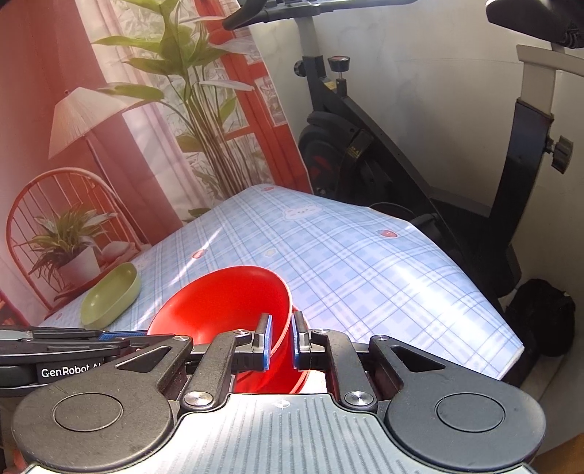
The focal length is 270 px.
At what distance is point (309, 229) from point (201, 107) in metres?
0.465

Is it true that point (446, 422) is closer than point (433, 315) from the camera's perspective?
Yes

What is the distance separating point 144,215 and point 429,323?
70.7cm

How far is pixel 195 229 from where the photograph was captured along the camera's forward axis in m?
0.566

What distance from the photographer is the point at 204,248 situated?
0.476m

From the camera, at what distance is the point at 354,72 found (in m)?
0.840

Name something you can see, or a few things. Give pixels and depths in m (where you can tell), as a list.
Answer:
- printed backdrop (110, 128): 0.527 m
- black bag (540, 313)
- red bowl (226, 303): 0.213 m

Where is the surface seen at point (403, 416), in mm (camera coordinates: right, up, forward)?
(27, -35, 47)

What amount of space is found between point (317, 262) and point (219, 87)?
552 mm

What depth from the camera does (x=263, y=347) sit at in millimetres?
98

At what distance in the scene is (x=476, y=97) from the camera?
1.618 ft

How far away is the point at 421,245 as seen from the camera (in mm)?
324

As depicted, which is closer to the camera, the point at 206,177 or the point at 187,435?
the point at 187,435

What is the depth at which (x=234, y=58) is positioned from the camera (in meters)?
0.574

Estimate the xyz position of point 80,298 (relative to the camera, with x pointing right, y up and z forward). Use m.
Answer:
(-0.506, -0.112, 0.546)

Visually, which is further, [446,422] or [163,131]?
[163,131]

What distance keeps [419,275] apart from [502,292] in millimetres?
401

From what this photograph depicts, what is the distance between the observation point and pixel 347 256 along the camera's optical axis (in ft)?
1.073
